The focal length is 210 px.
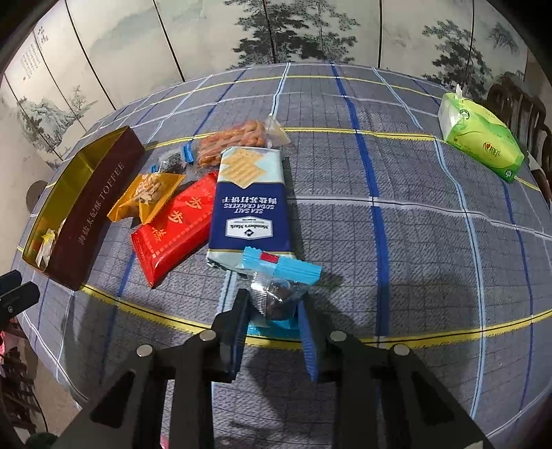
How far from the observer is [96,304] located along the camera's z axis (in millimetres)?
145

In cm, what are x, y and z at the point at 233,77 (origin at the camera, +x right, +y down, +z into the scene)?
(-8.7, -36.2, 37.1)

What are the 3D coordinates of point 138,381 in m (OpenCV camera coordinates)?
(-0.042, 0.045, 0.046)

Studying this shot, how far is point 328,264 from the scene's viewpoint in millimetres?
140

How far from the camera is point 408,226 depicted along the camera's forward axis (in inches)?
5.63

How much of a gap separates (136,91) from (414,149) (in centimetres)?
132.4

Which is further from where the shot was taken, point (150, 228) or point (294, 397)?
point (150, 228)

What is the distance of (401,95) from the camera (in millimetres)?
261

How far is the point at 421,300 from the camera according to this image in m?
0.115

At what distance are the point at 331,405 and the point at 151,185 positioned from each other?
221 mm

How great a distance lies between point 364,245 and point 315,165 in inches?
3.54

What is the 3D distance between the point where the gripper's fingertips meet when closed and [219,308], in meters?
0.039

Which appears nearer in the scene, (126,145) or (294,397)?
(294,397)

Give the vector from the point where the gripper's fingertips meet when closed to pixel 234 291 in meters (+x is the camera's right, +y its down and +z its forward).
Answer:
(-0.026, -0.001, 0.011)

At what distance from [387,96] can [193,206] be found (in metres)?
0.348

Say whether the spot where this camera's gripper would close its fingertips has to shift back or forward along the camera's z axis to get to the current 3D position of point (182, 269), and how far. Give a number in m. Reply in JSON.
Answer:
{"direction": "forward", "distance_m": 0.025}

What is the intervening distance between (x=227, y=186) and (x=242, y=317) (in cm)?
10.0

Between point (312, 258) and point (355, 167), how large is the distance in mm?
102

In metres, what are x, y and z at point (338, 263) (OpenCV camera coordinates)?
(0.046, 0.016, 0.139)

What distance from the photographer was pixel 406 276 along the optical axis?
0.125m

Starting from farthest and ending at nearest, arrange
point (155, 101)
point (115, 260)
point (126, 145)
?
point (155, 101) → point (126, 145) → point (115, 260)

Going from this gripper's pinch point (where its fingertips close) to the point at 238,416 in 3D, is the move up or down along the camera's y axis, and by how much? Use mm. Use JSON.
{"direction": "down", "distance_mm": 75}

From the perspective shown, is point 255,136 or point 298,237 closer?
point 298,237

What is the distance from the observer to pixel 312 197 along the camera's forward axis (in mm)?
171

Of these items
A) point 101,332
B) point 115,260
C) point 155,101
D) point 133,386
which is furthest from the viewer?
point 155,101

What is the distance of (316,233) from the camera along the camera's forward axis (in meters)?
0.153

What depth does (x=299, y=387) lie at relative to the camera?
10.4 cm
